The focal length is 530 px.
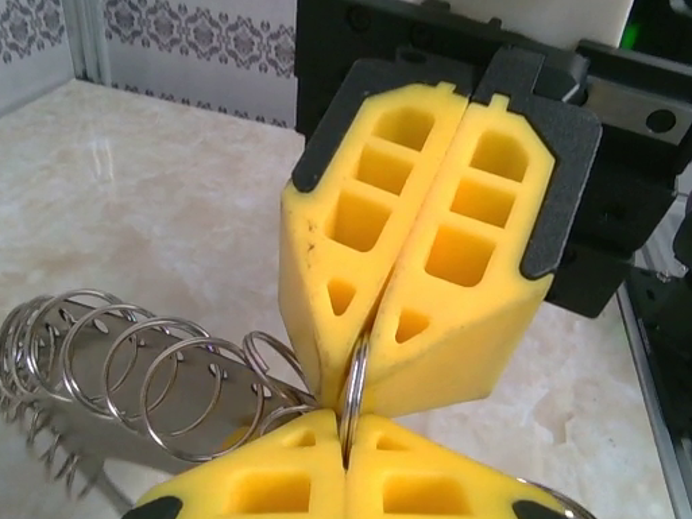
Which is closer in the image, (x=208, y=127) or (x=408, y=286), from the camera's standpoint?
(x=408, y=286)

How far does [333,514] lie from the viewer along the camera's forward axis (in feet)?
0.204

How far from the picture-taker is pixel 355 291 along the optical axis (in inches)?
3.54

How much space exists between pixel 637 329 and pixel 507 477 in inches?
18.54

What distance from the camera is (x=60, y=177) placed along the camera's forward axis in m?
0.537

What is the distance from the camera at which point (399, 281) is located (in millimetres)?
90

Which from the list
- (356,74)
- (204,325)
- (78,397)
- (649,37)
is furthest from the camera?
(204,325)

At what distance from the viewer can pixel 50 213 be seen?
489 mm

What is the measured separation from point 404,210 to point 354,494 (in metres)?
0.049

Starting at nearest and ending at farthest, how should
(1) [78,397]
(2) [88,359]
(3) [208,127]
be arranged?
(1) [78,397] < (2) [88,359] < (3) [208,127]

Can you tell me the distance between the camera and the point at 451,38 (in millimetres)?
120

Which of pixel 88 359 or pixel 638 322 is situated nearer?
pixel 88 359

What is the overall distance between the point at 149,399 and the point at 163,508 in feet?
0.879

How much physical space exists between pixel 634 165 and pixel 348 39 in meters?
0.077

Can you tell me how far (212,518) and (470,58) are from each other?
10.6 centimetres

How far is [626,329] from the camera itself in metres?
0.476

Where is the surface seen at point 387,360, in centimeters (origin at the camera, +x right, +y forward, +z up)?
(0.7, 8.4, -1.6)

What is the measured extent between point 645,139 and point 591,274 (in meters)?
0.037

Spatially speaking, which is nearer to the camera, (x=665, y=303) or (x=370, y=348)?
(x=370, y=348)

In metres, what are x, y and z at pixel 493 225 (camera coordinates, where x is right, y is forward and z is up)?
(0.028, 0.100, 0.006)

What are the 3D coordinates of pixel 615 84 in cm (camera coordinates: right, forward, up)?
(6.3, 12.2, 4.1)

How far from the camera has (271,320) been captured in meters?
0.423

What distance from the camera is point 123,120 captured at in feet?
2.139
